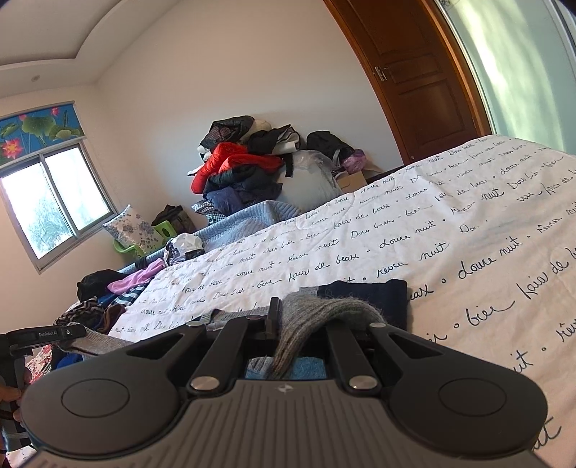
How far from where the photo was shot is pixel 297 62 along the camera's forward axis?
202.6 centimetres

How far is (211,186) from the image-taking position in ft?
6.277

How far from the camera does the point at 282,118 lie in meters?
2.279

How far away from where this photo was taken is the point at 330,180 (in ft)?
6.499

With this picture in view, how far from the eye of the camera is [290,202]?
1968 mm

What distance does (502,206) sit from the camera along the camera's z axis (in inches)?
11.25

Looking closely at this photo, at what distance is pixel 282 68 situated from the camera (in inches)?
81.51

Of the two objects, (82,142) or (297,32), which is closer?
(297,32)

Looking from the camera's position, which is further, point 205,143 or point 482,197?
point 205,143

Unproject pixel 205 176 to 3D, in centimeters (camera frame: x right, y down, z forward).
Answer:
(-60.3, -47.9, 195.3)

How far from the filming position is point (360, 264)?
37.0cm

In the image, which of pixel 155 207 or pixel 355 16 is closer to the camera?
pixel 355 16

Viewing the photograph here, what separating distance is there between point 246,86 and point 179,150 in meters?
0.971

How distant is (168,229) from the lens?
8.102 feet

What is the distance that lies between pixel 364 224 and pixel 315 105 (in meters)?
2.066

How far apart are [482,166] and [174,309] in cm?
70.7

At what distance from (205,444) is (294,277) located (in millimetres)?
397

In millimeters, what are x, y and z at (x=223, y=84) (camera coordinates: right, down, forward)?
(-582, -1476, 2208)

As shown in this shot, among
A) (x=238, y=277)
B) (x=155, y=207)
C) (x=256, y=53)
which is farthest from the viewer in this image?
(x=155, y=207)

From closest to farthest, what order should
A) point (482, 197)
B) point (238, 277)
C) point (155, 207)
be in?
1. point (482, 197)
2. point (238, 277)
3. point (155, 207)

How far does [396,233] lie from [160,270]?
37.86 inches

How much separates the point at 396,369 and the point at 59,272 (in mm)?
2513

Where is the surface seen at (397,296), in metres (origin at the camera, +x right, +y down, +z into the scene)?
(0.115, 0.058, 0.256)
